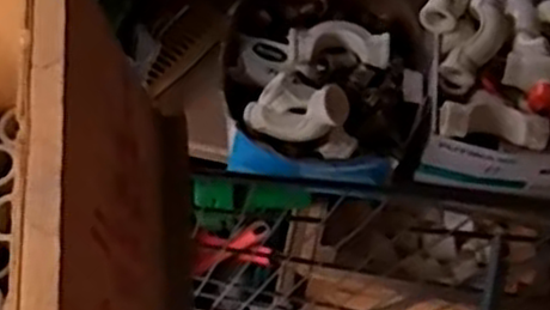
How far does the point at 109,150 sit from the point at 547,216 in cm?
58.1

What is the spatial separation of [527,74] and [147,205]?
0.441m

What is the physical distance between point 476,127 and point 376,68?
0.378 ft

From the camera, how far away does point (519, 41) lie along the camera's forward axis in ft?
2.740

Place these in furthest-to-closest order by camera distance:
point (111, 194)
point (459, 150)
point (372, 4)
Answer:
point (372, 4)
point (459, 150)
point (111, 194)

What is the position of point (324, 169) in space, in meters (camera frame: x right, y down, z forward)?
(0.047, 0.014, 0.802)

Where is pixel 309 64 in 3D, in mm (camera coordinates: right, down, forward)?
(34, -91, 845)

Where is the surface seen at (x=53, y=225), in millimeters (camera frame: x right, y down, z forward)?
(-88, 28, 339)

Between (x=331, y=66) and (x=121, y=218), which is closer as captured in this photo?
(x=121, y=218)

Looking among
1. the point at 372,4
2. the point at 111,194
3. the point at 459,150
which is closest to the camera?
the point at 111,194

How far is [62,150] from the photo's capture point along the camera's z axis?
35.6cm

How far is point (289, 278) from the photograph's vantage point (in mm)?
1073

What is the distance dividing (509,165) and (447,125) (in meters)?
0.086

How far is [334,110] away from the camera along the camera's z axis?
0.752m

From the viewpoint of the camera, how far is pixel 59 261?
13.07 inches

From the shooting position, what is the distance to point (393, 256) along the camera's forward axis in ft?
3.924

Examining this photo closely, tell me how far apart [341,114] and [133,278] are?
329 millimetres

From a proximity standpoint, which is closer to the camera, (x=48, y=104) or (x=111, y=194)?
(x=48, y=104)

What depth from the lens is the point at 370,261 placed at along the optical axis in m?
1.190

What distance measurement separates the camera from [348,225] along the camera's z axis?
125.0 cm

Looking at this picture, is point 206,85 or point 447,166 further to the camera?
point 206,85

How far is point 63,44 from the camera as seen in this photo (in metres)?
0.381

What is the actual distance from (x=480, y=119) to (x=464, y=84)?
53 mm
